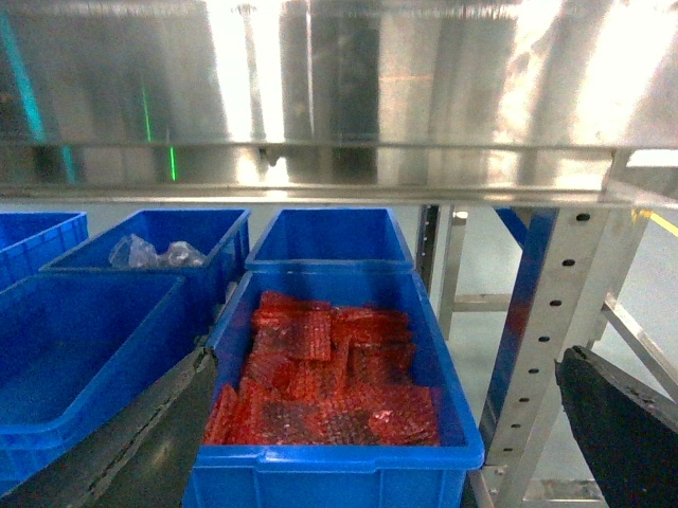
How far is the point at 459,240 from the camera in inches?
43.32

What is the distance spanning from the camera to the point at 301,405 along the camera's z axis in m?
0.625

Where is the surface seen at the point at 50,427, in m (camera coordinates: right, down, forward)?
(-0.339, 0.188, 0.481)

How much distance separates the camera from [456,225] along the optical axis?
108.9 cm

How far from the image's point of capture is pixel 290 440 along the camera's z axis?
1.826 feet

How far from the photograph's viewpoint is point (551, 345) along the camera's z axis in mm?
469

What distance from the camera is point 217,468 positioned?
45.2 cm

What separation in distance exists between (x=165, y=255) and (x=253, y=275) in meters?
0.433

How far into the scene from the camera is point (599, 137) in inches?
9.31

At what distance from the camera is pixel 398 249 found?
100.8 cm

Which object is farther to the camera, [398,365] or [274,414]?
[398,365]

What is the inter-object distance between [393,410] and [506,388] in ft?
0.543

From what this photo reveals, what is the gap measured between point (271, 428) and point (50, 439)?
254 millimetres

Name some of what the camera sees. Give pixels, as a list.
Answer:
- red-bag crate (327, 460)

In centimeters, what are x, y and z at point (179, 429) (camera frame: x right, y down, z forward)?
(-3.2, 3.2, 8.1)

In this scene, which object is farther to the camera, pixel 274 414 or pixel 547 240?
pixel 274 414

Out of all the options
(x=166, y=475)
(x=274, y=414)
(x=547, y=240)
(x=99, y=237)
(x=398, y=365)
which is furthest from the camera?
(x=99, y=237)

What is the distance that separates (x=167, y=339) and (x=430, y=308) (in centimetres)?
47.8
